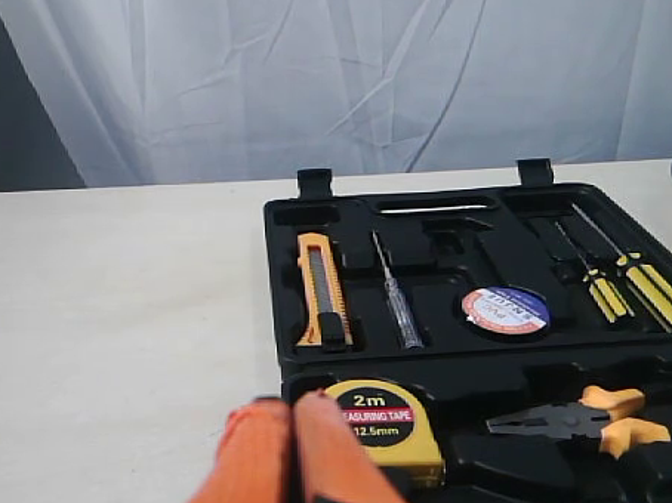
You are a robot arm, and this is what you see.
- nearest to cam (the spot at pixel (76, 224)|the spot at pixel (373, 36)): the spot at pixel (76, 224)
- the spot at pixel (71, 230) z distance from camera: 625 mm
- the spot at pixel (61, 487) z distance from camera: 373 mm
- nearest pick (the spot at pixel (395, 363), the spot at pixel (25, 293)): the spot at pixel (395, 363)
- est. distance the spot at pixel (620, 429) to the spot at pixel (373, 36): 490 mm
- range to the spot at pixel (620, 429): 395 mm
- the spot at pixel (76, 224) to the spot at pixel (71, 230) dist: 13 mm
